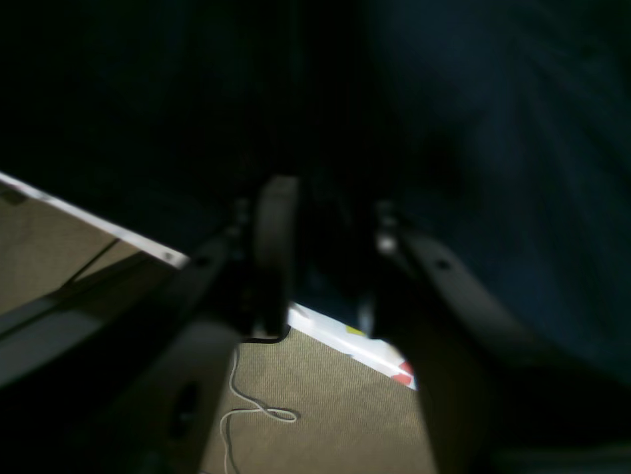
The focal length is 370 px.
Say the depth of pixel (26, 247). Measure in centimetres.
106.2
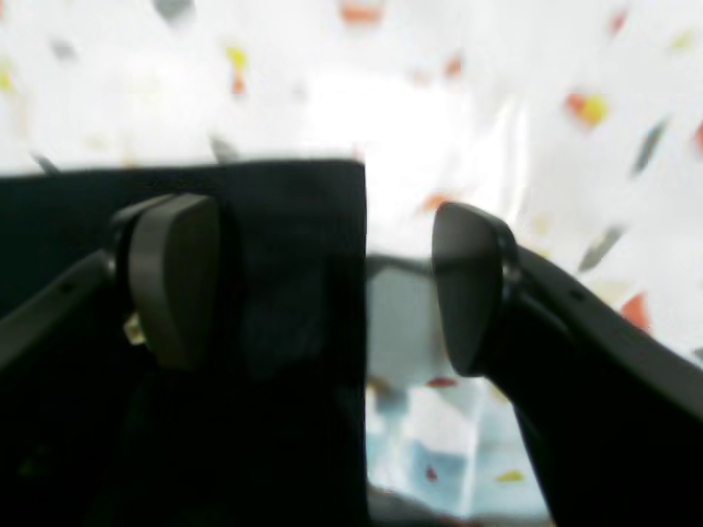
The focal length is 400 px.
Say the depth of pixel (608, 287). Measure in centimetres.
11.9
